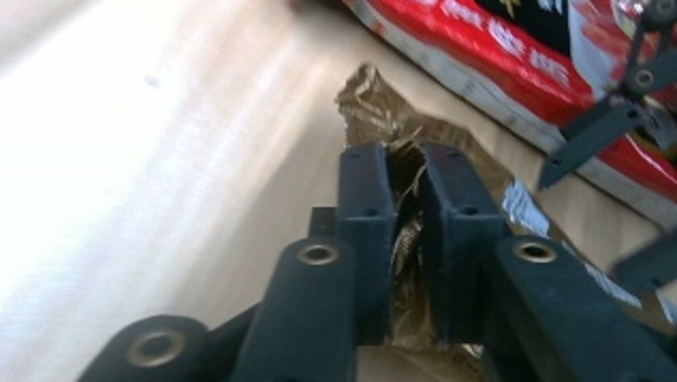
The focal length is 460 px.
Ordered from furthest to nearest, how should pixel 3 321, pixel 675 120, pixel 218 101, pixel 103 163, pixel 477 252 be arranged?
pixel 675 120
pixel 218 101
pixel 103 163
pixel 3 321
pixel 477 252

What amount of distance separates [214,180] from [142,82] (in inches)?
1.59

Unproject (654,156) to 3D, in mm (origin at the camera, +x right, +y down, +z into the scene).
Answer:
(122, -13, 171)

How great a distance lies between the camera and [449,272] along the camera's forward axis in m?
0.084

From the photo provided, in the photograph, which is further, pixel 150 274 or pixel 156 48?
pixel 156 48

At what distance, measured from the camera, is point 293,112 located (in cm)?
16.2

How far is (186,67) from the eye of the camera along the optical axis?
15.7 cm

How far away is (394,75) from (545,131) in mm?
66

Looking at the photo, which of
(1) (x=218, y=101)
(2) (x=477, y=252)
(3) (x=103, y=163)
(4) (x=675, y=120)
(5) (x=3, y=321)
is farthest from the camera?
(4) (x=675, y=120)

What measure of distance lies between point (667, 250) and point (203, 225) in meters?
0.148

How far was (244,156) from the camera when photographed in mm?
147

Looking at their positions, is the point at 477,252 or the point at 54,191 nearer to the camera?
the point at 477,252

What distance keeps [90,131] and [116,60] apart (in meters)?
0.028

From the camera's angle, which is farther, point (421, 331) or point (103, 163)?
point (103, 163)

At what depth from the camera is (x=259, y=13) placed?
0.591 ft

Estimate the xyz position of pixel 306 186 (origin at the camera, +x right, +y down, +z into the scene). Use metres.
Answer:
(-0.010, -0.001, 0.149)

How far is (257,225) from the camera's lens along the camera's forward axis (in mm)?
137

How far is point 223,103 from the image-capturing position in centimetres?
15.4

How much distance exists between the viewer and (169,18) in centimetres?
16.5

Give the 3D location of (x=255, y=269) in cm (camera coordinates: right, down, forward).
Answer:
(-2.3, 2.2, 13.0)

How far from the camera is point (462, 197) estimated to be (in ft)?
0.288

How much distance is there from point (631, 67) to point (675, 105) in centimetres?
4.2

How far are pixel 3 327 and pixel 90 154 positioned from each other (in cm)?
4.8
